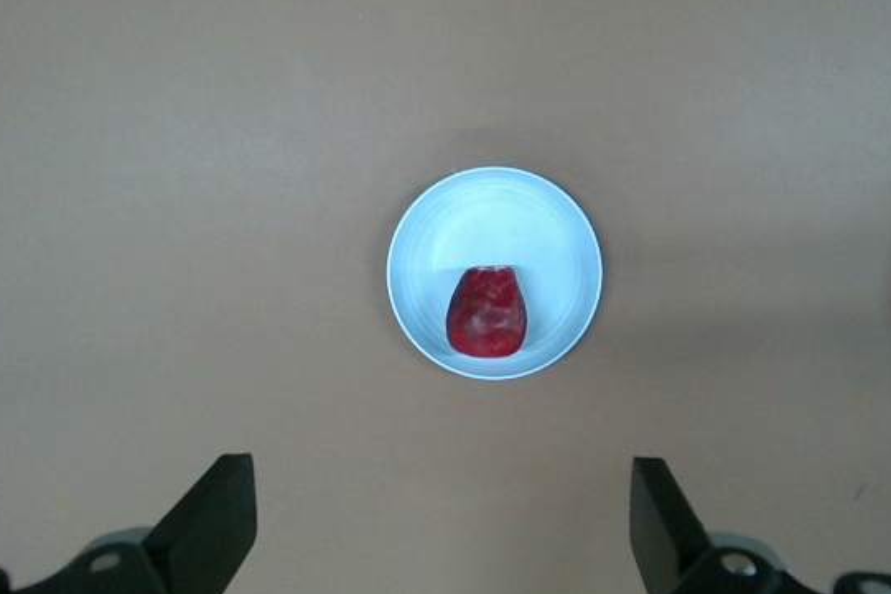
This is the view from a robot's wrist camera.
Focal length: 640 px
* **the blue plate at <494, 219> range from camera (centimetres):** 60.6
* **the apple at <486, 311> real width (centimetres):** 6.8
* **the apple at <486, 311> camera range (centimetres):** 54.6
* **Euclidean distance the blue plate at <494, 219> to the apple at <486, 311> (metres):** 0.102
